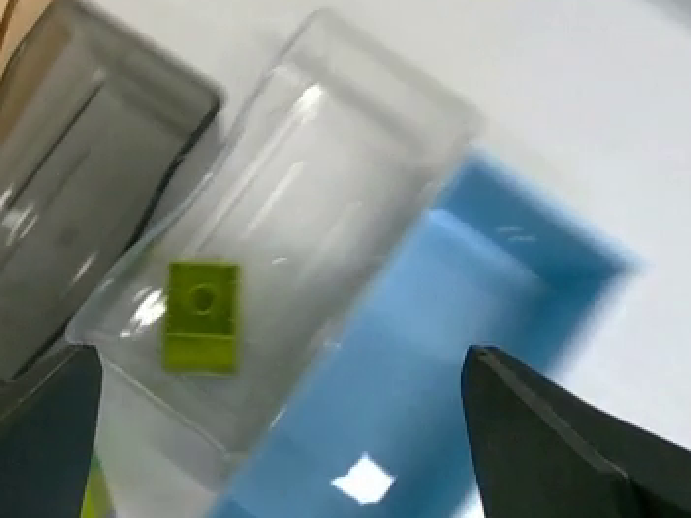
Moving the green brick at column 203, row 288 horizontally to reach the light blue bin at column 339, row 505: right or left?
Right
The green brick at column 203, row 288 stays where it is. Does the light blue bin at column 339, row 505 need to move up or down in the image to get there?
Up
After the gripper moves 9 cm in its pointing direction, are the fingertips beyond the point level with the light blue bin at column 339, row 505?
Yes
